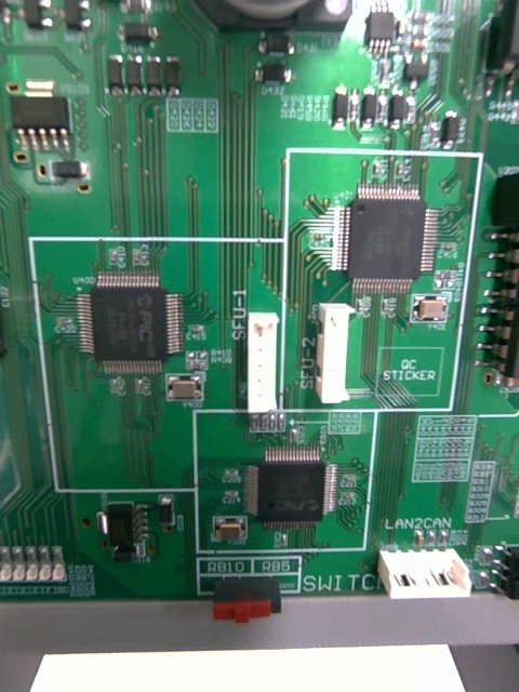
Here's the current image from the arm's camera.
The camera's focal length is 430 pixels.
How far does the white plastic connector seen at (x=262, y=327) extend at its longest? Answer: 13 mm
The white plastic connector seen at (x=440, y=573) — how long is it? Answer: 13 mm
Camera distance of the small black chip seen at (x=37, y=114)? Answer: 49 mm
